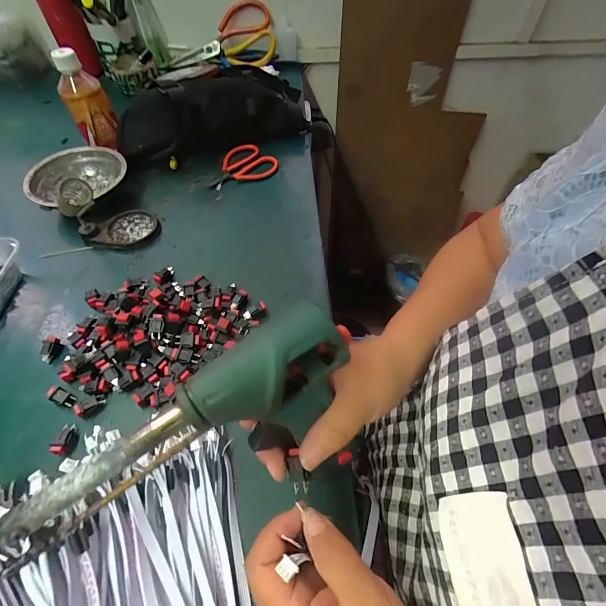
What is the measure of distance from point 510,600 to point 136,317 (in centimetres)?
35.3

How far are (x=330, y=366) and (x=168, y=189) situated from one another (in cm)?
42.4

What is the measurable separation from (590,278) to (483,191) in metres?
0.875

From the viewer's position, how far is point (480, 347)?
0.663ft

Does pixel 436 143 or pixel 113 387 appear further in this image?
pixel 436 143

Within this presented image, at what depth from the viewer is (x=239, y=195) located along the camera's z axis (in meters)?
0.486

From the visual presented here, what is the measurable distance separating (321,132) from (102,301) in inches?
22.32

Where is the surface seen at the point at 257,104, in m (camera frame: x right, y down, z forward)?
(-0.066, -0.290, 0.499)

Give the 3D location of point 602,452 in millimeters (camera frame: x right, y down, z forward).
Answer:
(124, 62, 142)

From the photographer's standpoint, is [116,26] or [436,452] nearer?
[436,452]

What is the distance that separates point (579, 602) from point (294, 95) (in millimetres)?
682

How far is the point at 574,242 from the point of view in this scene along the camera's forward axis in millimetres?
180

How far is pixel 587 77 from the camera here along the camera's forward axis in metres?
0.704

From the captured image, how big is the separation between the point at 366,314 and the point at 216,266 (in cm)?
77.9

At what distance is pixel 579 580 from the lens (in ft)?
0.463

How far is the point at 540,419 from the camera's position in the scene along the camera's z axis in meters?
0.168

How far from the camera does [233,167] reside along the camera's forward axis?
508mm

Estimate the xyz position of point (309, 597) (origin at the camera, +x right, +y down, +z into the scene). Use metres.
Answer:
(0.003, 0.155, 0.180)

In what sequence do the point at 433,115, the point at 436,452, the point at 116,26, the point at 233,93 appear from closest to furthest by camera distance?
the point at 436,452, the point at 233,93, the point at 116,26, the point at 433,115

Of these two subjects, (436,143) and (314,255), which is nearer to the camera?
(314,255)

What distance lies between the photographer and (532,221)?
20.6cm

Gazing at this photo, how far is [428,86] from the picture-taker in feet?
2.152

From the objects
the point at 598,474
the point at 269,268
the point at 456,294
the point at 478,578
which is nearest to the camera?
the point at 598,474
